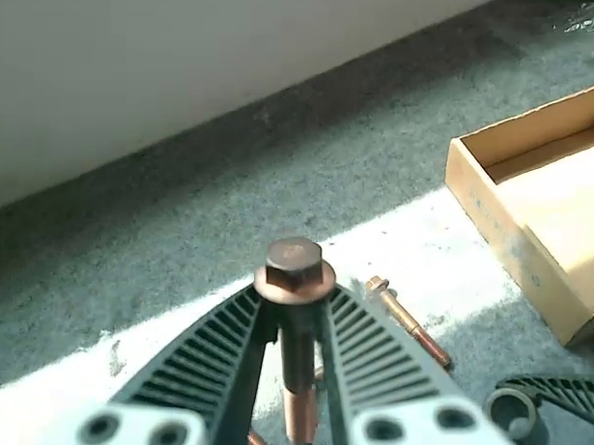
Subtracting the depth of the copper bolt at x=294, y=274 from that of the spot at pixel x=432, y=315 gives 0.203 m.
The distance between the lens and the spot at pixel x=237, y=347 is 0.099 m.
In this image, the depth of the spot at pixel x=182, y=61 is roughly 0.413 m.
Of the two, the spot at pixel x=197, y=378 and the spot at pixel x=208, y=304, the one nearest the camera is the spot at pixel x=197, y=378.
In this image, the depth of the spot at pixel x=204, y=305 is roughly 0.343 m.
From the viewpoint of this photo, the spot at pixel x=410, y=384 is 0.082 m away.
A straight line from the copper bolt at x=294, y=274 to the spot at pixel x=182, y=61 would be 0.365 m long.
